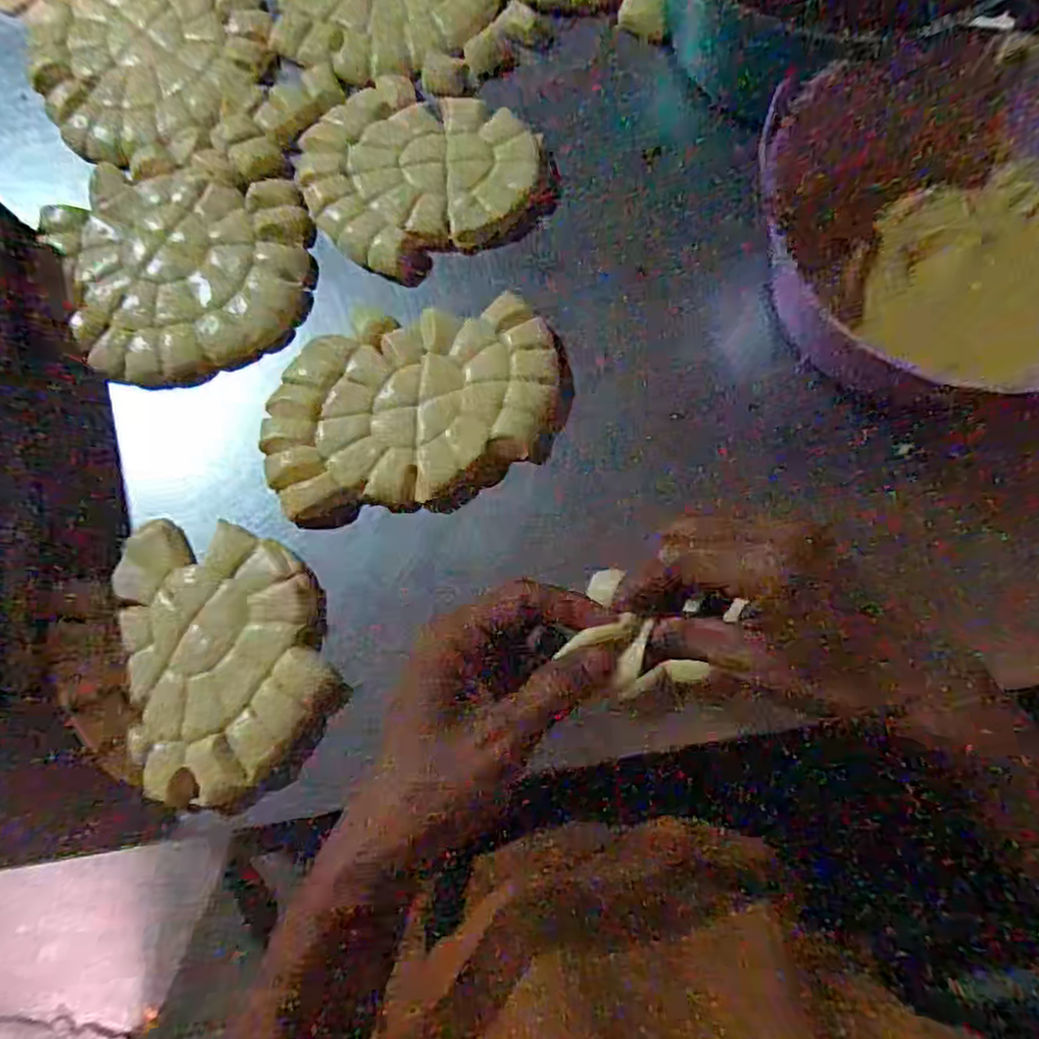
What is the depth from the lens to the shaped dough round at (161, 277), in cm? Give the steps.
Edge pixels: (39, 239), (313, 239)
Actual span parallel to the image plane: about 24.0 cm
Apparent span = 313 - 39 = 274 px
Focal length: about 670 px
Depth = focal length * actual span / apparent span = 670 * 24.0 / 274 = 58.7 cm
